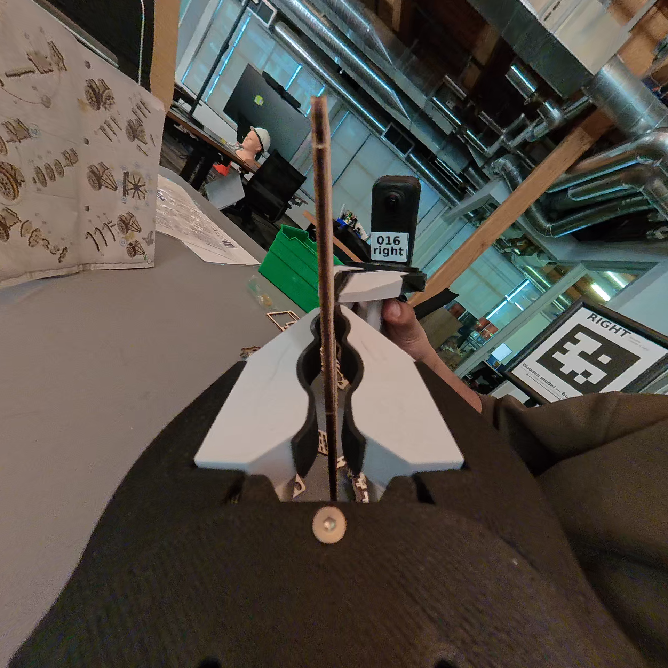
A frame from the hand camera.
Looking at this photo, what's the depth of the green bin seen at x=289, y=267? ~54.2 centimetres
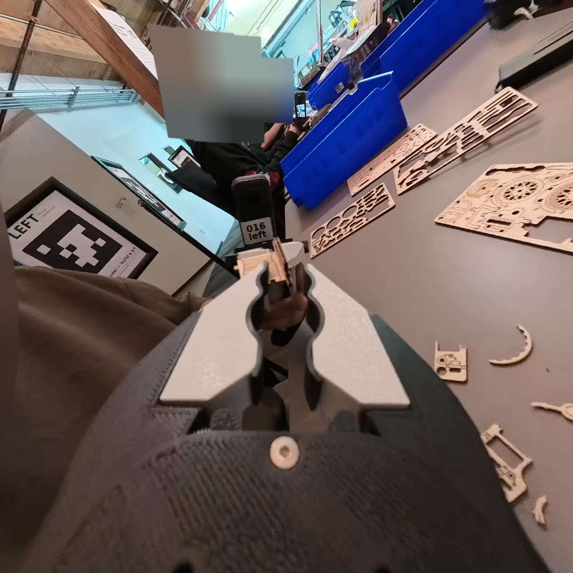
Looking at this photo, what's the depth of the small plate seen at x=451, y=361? ~19.2 centimetres
